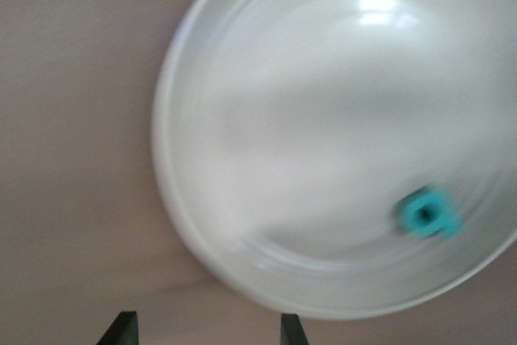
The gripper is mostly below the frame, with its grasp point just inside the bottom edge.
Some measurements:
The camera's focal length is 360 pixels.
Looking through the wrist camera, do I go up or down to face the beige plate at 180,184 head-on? up
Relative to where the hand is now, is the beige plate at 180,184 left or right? left
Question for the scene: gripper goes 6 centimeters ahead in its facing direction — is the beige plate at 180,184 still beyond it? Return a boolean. false
